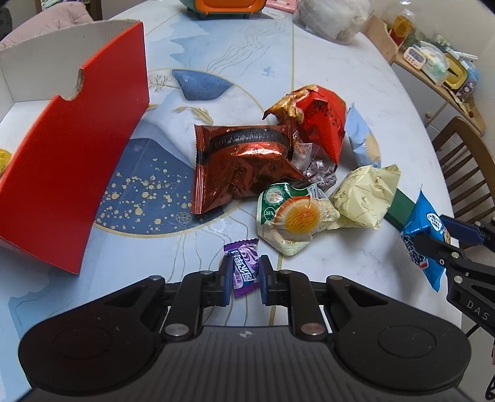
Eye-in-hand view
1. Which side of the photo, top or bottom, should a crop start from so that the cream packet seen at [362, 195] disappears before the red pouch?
bottom
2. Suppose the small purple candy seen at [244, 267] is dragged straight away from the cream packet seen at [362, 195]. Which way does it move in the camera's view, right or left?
left
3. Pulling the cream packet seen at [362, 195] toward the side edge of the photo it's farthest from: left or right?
left
